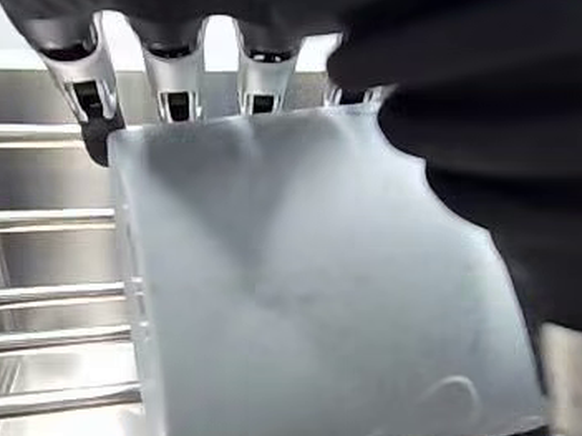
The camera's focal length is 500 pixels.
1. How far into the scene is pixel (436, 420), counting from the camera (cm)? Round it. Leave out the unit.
10
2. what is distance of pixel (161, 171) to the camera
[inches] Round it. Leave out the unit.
5
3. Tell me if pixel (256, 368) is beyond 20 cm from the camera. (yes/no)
No.
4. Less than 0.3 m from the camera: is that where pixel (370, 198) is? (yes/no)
Yes.
